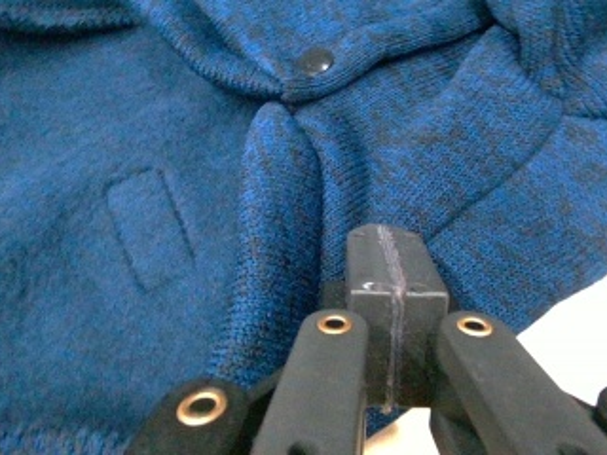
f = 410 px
Along the camera's viewing axis, the snap button at 317,63 is 128mm out.
The camera is separated from the point at 585,355 by 100mm.
In this photo, of the point at 74,126 and the point at 148,273, the one closer to the camera is the point at 148,273.
Of the point at 21,249 and the point at 120,150, the one with the larger depth is the point at 120,150.
The point at 442,131 appears at a camera distance of 105mm.
